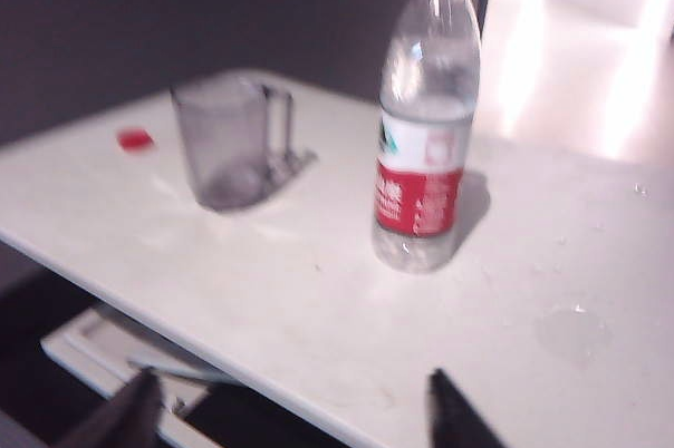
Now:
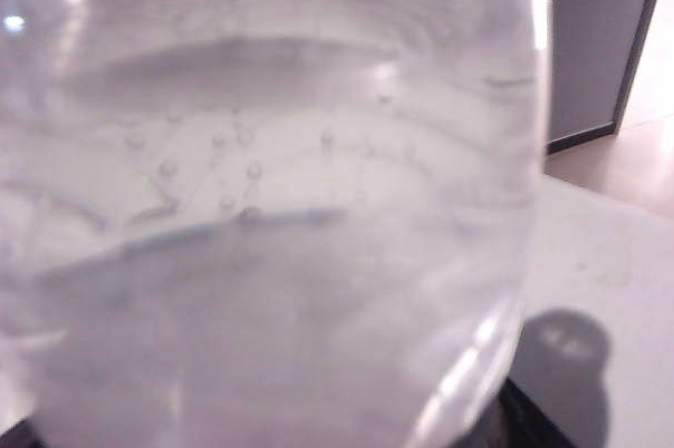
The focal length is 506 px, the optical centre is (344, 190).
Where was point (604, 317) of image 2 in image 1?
[486, 170]
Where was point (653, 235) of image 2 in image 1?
[503, 141]
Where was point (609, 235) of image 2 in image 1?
[483, 142]
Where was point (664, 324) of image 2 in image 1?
[511, 170]
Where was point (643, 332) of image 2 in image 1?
[503, 173]
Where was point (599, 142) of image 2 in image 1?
hidden
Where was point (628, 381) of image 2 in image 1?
[499, 188]
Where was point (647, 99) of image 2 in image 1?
[488, 90]
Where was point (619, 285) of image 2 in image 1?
[491, 160]
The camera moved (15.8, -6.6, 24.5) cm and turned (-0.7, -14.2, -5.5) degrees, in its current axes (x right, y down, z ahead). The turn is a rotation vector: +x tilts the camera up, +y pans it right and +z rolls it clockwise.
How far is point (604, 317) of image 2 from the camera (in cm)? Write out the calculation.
Same point in image 1: (486, 170)
Lens distortion: small
Without the rotation = (486, 170) rotated by (0.7, 14.2, 5.5) degrees = (636, 183)
Disparity in y = 183 − 317 = -134 px
Pixels from centre = 183 − 190 = -7 px
Depth = (focal length × move down − pixels from centre × move ahead) / disparity = (506 × (-6.6) − (-7) × 24.5) / (-134) = (-3339.6 − (-171.5)) / (-134) = -3168.1 / (-134) = 23.6 cm
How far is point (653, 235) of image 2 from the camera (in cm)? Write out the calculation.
Same point in image 1: (503, 141)
Lens distortion: small
Without the rotation = (503, 141) rotated by (0.7, 14.2, 5.5) degrees = (661, 152)
Disparity in y = 152 − 235 = -83 px
Pixels from centre = 152 − 190 = -38 px
Depth = (focal length × move down − pixels from centre × move ahead) / disparity = (506 × (-6.6) − (-38) × 24.5) / (-83) = (-3339.6 − (-931)) / (-83) = -2408.6 / (-83) = 29.0 cm
